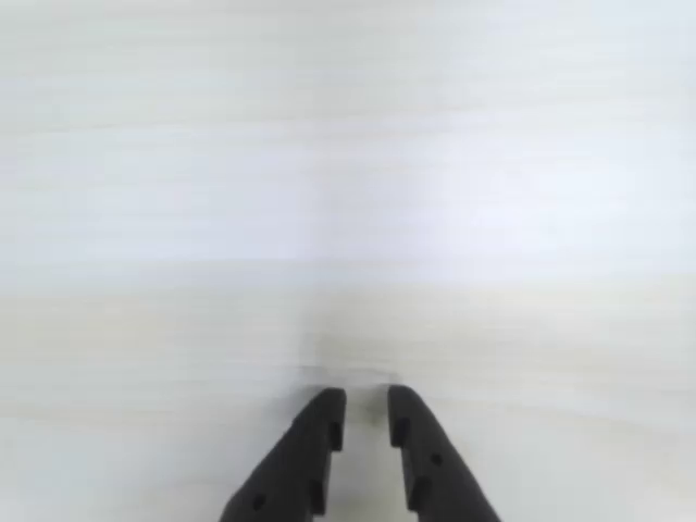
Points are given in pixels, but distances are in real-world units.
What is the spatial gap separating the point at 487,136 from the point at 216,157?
8.9cm

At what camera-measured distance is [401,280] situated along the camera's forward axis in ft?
0.407

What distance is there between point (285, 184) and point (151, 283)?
0.191 ft

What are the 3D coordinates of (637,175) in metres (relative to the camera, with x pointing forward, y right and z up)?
(0.117, 0.100, 0.034)

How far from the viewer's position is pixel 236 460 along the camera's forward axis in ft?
0.429

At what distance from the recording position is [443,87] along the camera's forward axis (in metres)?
0.123

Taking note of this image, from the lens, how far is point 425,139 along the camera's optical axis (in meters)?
0.123

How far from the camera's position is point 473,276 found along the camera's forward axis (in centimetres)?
12.2

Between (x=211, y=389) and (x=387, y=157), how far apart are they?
9.9cm

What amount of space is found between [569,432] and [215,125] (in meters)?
0.153

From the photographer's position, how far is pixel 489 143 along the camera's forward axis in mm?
121

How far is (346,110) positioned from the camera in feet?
0.413

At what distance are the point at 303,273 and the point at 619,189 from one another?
10.2 centimetres

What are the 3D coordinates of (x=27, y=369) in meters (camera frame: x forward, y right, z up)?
(0.137, -0.105, -0.030)

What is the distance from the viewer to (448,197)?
122 mm

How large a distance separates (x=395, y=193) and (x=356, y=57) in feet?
0.155

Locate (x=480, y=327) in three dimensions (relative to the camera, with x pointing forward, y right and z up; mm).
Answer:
(122, 52, -14)

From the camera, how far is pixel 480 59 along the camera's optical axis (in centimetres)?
12.2
